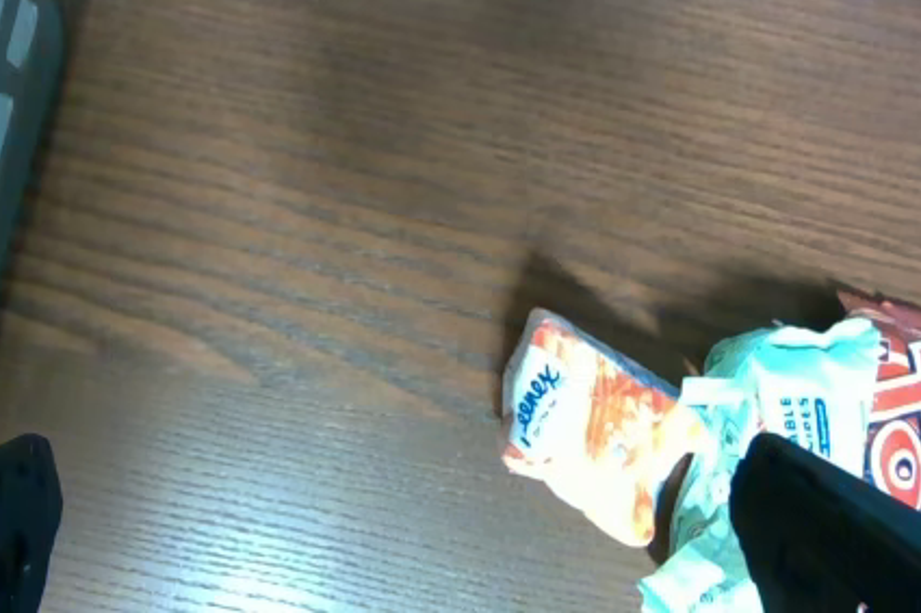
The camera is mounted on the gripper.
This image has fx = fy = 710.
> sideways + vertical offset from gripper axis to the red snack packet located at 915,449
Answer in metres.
0.179 metres right / 0.102 metres down.
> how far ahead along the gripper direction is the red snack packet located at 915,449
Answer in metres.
0.110 metres.
